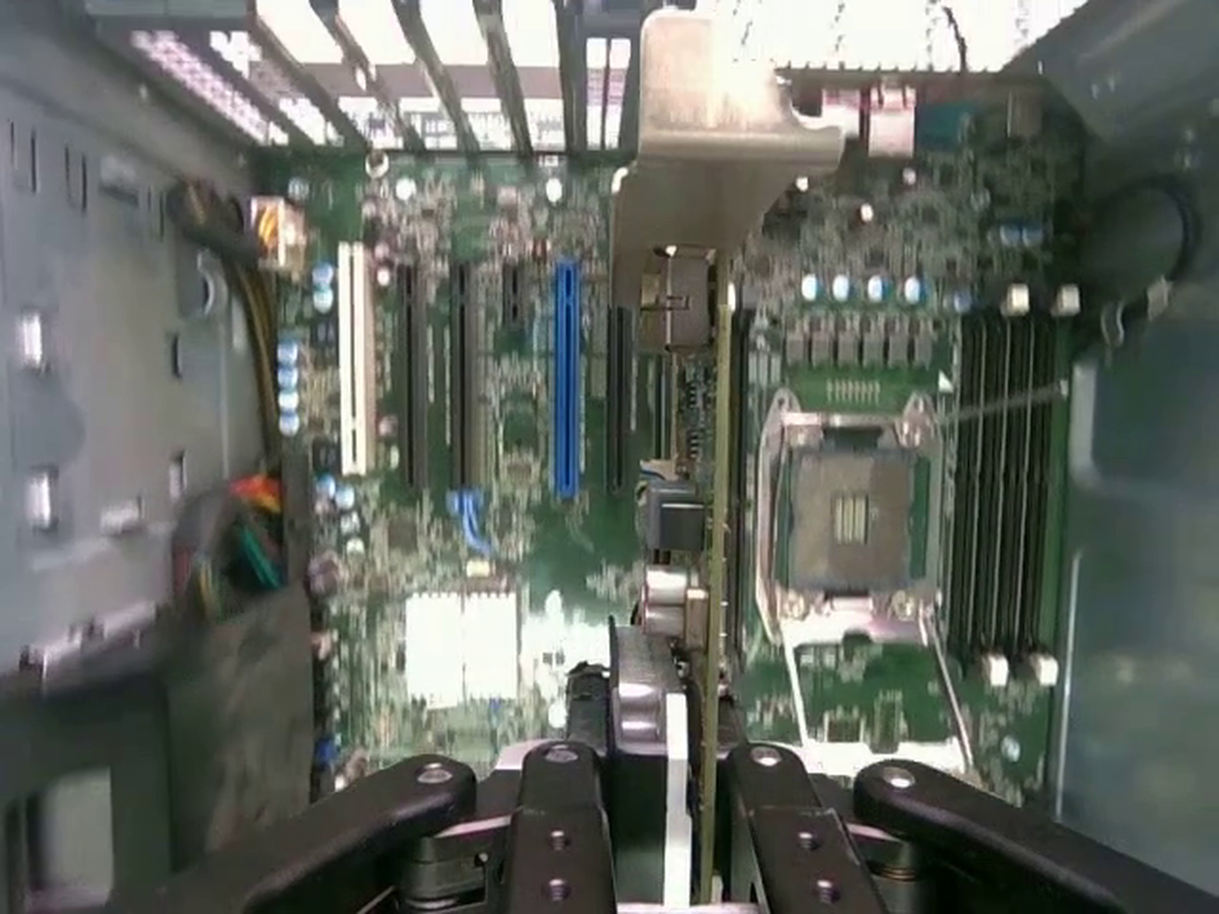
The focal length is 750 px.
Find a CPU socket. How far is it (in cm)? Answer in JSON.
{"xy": [848, 484], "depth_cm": 30.4}
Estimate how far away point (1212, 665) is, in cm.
23.7
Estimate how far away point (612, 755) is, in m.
0.112
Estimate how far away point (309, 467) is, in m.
0.296
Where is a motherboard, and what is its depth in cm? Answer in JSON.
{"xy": [505, 429], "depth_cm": 30.1}
